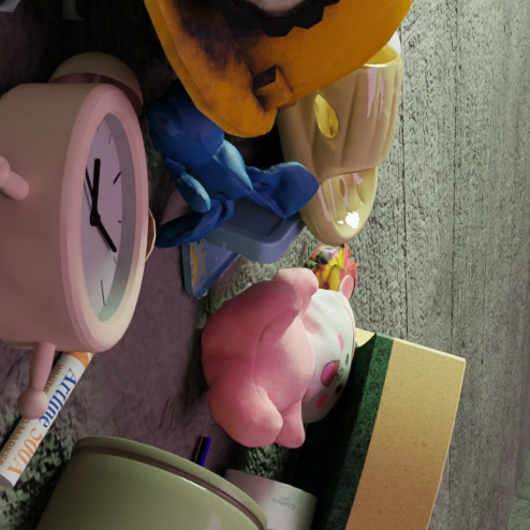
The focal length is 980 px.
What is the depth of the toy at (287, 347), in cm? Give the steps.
Edges: (286, 268), (286, 448)
True size ≈ 14.7 cm
Apparent size = 448 - 268 = 180 px
Distance from the camera = focal length * true size / apparent size = 980 * 14.7 / 180 = 80.0 cm
